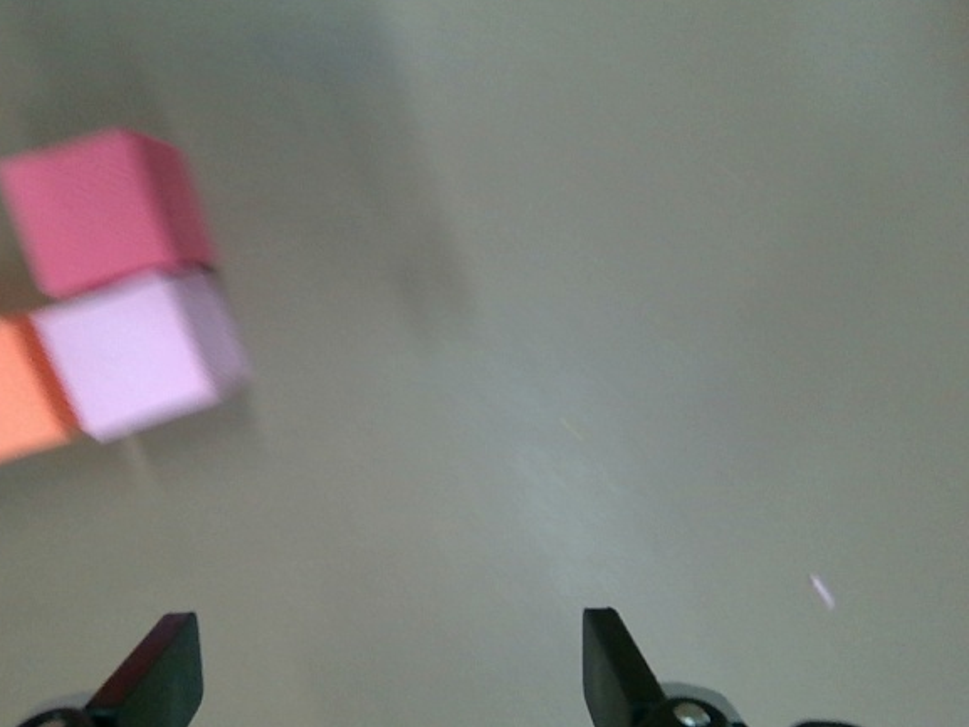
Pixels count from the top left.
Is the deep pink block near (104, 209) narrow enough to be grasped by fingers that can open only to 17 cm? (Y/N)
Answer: Y
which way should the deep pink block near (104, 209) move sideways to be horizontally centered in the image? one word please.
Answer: right
